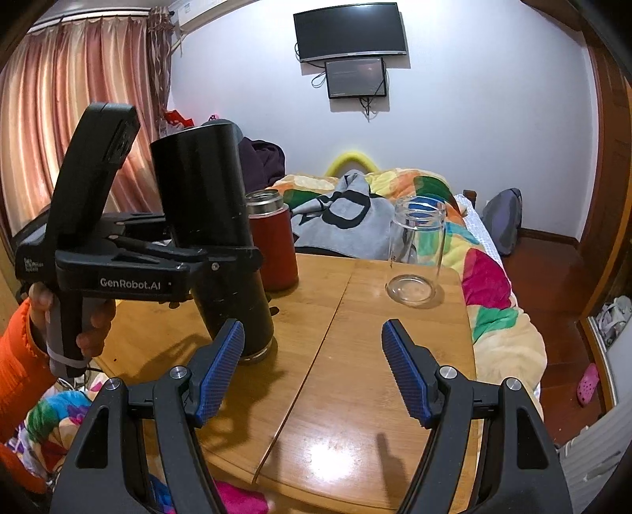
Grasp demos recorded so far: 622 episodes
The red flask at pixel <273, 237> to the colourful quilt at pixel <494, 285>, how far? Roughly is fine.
About 458 mm
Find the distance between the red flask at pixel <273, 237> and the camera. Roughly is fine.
About 288 mm
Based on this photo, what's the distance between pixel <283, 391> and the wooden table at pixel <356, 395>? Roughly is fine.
About 63 mm
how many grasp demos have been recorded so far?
622 episodes
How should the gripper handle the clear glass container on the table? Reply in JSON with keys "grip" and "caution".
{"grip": "close gently around the sides", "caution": "glass can break, so use low force and set it down softly"}
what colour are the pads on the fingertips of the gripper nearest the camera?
Blue
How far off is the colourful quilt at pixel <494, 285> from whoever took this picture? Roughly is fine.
About 409 mm
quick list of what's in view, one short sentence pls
There's a wooden table with some containers, a bed with a bright quilt, curtains, a wall-mounted screen, a backpack and grippers.
